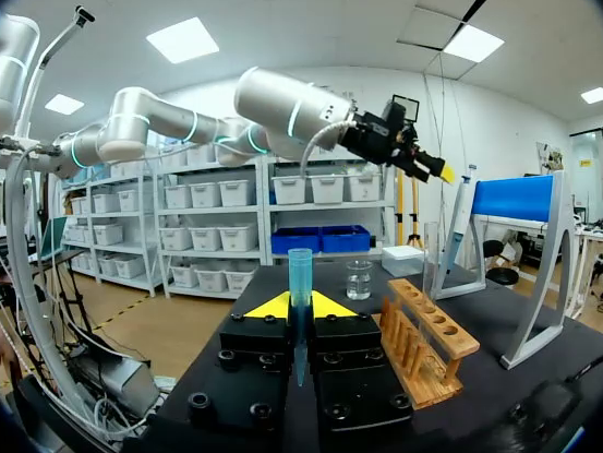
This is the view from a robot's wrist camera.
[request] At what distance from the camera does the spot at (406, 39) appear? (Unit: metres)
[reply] Around 1.60 m
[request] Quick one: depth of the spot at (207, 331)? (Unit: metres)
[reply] Around 1.60 m
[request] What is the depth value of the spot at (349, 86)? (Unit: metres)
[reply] Around 2.31 m
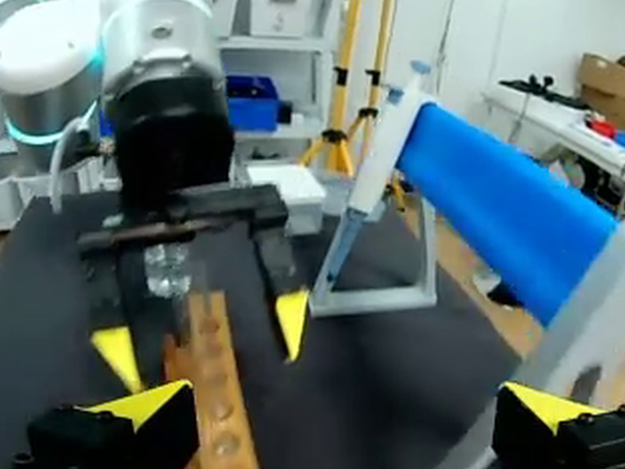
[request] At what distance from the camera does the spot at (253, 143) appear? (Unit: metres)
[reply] Around 2.28 m
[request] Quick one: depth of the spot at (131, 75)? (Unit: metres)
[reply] Around 0.26 m
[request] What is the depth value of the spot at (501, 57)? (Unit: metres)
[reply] Around 2.51 m
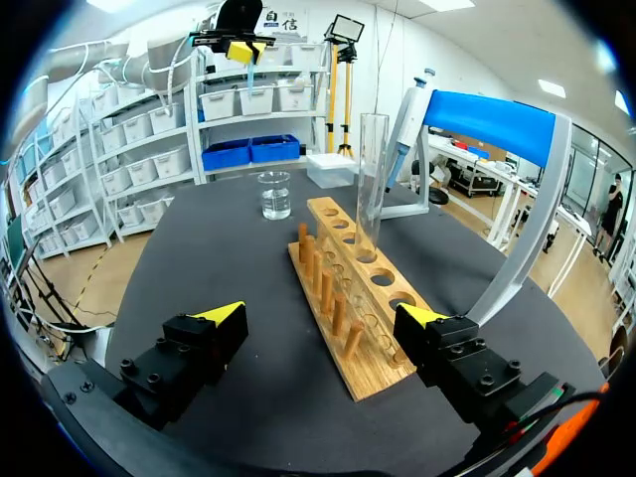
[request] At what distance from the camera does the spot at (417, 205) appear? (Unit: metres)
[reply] Around 0.45 m
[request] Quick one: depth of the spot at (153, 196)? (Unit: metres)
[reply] Around 1.61 m
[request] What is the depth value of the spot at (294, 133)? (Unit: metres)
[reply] Around 2.14 m
